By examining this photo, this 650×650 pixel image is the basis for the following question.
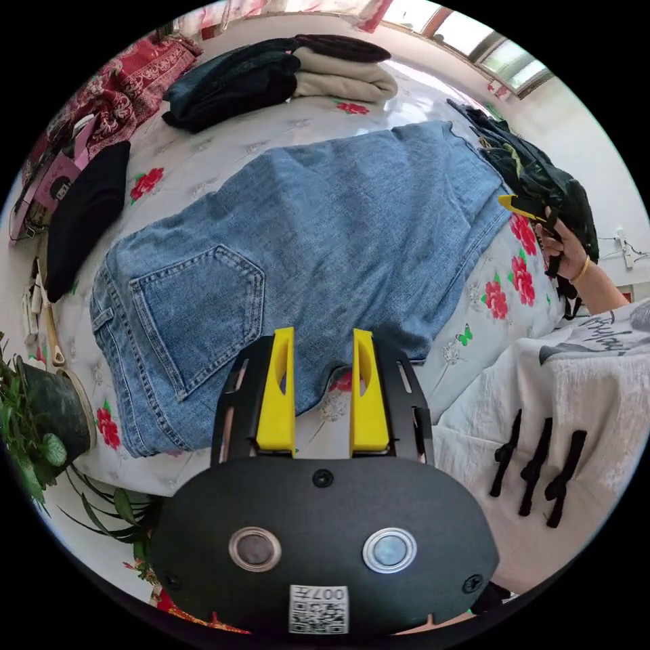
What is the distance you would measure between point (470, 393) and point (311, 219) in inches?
13.10

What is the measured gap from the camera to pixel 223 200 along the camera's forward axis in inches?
7.49

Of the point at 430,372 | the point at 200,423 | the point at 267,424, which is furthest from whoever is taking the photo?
the point at 430,372

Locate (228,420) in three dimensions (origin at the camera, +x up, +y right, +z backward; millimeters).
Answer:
(-36, -40, -67)

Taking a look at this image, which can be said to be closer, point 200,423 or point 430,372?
point 200,423

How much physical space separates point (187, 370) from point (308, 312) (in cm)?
15.3

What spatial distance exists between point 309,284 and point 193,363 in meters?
0.157

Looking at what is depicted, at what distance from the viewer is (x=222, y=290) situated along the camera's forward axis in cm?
18.5

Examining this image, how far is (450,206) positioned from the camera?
0.838 ft

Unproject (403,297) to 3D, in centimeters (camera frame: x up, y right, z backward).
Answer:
(4.3, 9.9, -23.1)

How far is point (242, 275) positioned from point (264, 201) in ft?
0.354

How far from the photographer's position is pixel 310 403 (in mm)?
208

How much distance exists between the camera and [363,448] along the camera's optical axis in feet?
0.201

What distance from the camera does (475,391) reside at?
22.5 cm

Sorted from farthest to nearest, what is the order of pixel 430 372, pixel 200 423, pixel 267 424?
pixel 430 372, pixel 200 423, pixel 267 424

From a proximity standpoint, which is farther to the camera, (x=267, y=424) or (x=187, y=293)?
(x=187, y=293)

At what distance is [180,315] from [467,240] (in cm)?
43.8

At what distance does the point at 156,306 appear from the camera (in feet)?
0.522

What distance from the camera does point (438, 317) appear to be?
23.8 centimetres

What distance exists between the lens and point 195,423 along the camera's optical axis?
167 millimetres

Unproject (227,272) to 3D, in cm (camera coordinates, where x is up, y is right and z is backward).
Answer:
(6.4, -10.9, -18.7)

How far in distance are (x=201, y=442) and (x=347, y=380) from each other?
7.49 inches

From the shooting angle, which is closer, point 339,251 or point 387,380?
point 387,380
